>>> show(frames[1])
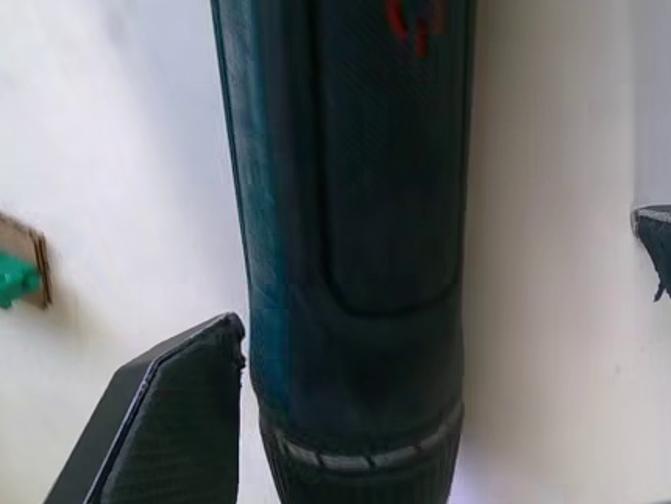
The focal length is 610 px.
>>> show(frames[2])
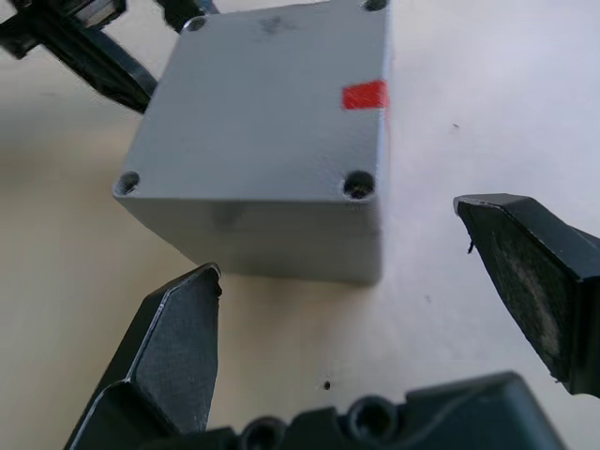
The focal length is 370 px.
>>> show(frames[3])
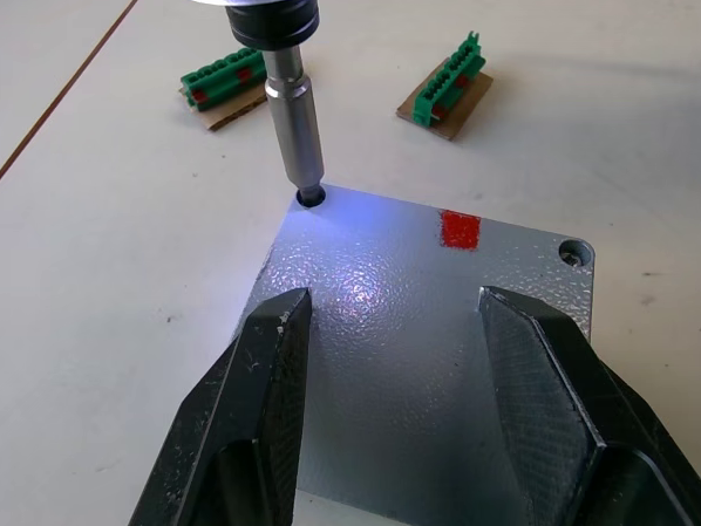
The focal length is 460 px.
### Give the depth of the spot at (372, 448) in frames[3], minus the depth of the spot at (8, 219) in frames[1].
-62 millimetres.

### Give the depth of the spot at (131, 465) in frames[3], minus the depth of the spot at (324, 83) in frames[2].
40 millimetres.

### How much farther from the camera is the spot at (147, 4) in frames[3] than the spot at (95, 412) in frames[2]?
195 millimetres.

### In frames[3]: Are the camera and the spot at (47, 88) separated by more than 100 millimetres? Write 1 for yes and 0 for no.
1

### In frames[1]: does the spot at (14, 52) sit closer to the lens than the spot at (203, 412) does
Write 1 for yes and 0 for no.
0

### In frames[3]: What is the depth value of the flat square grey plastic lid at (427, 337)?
99 millimetres.

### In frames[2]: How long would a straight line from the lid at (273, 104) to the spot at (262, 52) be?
22 millimetres.

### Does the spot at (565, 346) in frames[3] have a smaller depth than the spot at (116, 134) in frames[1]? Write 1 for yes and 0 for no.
1

